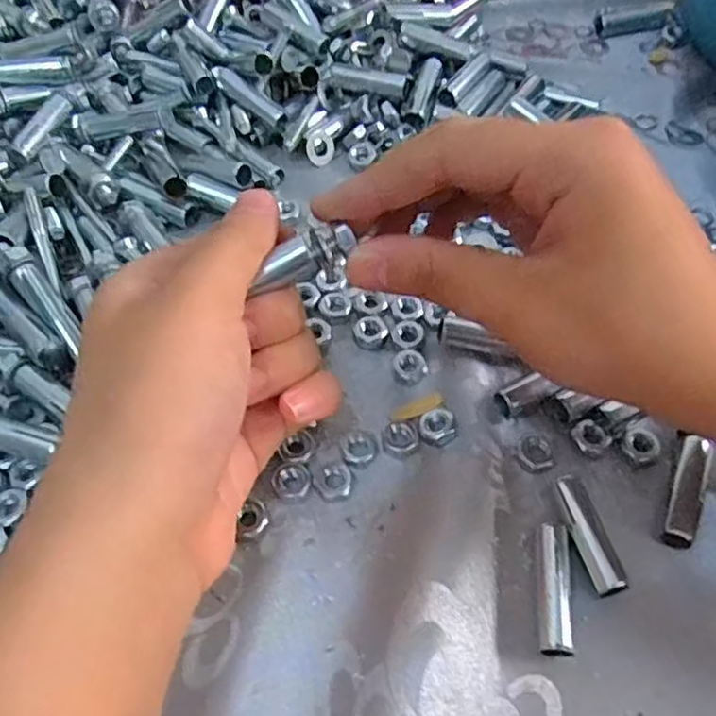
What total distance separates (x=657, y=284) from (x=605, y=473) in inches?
3.72

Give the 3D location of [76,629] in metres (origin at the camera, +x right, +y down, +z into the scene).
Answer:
(-0.059, 0.057, 0.140)

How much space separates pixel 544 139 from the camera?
0.553 feet

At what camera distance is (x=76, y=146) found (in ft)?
1.054

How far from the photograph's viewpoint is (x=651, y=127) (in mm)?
349

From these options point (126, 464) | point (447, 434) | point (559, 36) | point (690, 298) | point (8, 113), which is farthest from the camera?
point (559, 36)

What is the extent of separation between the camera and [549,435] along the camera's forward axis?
9.74 inches

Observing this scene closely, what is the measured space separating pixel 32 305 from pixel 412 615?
0.610 ft

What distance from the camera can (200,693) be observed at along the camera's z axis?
0.664 ft

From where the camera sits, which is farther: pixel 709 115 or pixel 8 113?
pixel 709 115

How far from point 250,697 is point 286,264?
0.130m

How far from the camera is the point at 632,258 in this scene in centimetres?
16.8

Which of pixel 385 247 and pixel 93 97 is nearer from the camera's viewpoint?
pixel 385 247

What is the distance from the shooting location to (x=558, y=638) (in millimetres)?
199

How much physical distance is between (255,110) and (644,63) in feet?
0.727

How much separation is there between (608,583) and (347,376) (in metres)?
0.119

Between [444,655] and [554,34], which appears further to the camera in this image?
[554,34]

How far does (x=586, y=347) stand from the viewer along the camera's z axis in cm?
17.6

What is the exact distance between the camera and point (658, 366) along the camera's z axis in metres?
0.172

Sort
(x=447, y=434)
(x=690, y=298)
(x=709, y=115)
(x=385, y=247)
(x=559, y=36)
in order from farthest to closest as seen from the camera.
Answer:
(x=559, y=36) > (x=709, y=115) > (x=447, y=434) > (x=385, y=247) > (x=690, y=298)

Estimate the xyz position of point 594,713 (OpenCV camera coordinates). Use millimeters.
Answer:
(70, 105, 197)

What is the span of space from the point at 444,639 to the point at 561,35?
13.98 inches

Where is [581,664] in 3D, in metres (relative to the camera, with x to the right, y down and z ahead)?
(0.068, 0.094, 0.203)
